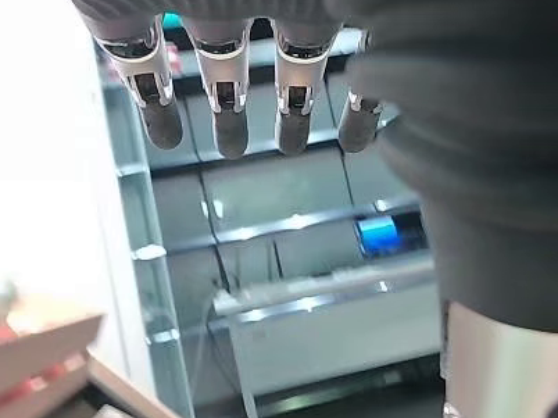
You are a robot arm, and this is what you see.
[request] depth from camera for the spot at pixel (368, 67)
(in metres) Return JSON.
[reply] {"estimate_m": 0.065}
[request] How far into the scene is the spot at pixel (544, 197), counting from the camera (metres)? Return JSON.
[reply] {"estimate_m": 0.061}
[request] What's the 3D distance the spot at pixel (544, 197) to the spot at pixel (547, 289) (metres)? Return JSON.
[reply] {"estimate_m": 0.017}
